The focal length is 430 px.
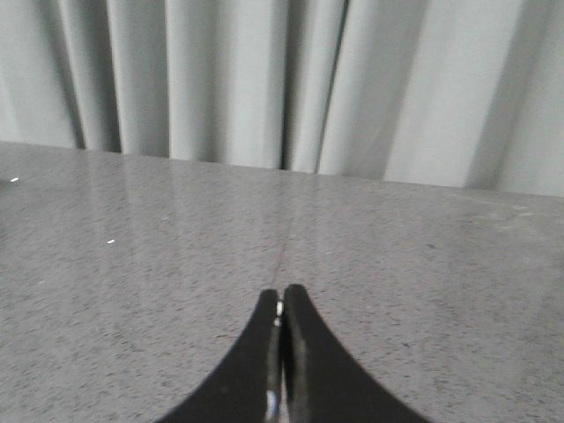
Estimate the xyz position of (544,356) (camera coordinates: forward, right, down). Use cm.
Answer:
(36.0, 21.8, 12.8)

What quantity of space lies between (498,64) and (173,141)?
49.6cm

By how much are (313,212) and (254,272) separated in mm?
155

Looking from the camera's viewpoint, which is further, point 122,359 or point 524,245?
point 524,245

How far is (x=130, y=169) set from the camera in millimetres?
671

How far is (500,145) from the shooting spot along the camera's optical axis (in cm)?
67.6

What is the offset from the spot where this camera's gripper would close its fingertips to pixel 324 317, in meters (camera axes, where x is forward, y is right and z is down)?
(0.273, 0.038, 0.072)

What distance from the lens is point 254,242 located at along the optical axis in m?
0.50

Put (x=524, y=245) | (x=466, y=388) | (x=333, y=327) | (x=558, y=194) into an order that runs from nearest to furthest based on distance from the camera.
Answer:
(x=466, y=388) → (x=333, y=327) → (x=524, y=245) → (x=558, y=194)

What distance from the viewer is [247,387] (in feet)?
0.23

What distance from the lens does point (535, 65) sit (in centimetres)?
62.2

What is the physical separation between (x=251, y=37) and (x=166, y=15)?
153 millimetres

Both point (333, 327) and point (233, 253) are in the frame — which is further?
point (233, 253)

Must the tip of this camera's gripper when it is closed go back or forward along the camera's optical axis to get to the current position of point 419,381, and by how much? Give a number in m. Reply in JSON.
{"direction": "forward", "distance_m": 0.214}

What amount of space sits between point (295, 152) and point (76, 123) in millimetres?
379

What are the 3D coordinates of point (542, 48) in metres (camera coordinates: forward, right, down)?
(0.610, 0.367, -0.214)

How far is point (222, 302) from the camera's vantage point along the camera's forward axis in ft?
1.32

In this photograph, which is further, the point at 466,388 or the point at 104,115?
the point at 104,115

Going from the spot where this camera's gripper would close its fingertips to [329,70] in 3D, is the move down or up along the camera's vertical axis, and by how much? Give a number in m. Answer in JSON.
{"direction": "up", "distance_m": 0.220}

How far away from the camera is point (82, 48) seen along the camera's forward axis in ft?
2.22

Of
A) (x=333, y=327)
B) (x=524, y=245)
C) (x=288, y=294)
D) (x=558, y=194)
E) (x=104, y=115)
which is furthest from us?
(x=104, y=115)

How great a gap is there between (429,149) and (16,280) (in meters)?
0.57

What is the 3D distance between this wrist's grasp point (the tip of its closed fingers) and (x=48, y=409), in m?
0.26

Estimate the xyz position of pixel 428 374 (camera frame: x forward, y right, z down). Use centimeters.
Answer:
(33.8, 11.5, 13.3)

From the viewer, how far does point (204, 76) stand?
26.69 inches

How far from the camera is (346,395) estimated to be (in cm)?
6.6

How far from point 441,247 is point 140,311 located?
0.34m
